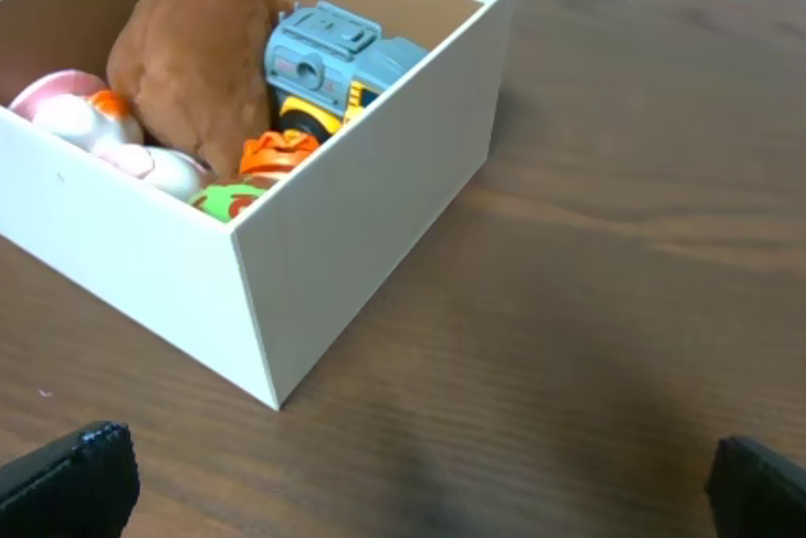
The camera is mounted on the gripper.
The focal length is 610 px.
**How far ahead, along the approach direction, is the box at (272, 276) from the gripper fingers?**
About 100 mm.

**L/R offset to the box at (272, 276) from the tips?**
It's 46 mm to the left.

